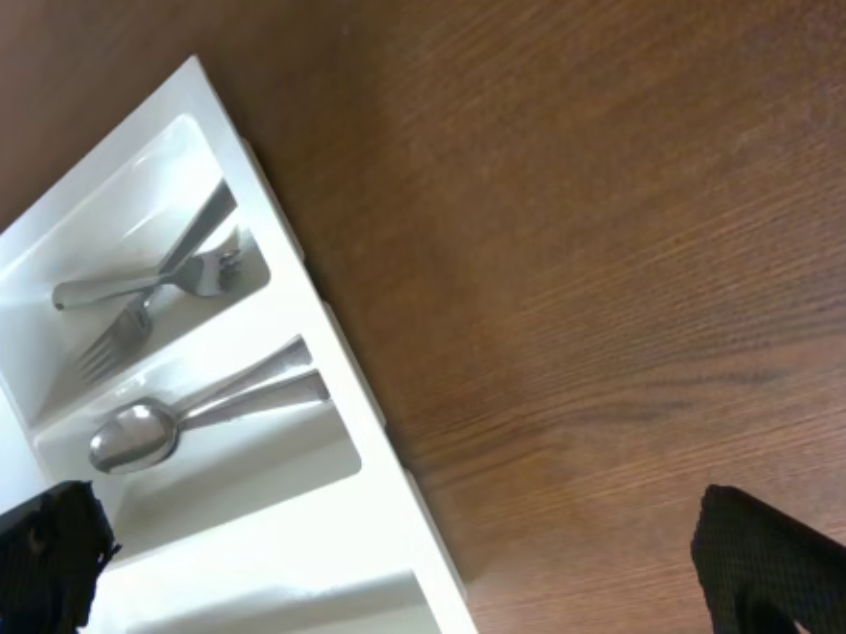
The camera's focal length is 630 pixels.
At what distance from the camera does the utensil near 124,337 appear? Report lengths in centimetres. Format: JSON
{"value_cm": 41.6}
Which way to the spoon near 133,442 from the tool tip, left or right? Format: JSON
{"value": "left"}
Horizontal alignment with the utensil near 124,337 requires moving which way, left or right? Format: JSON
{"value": "left"}
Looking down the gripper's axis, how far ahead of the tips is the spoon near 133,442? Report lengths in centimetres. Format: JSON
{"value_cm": 25.2}
